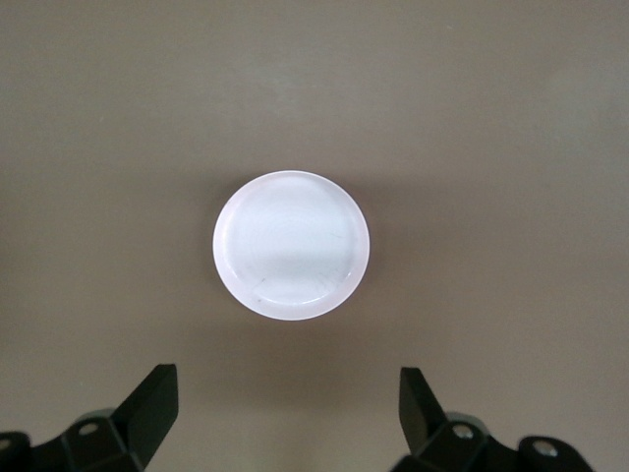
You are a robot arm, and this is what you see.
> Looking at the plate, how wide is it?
about 0.186 m
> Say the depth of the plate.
about 0.467 m
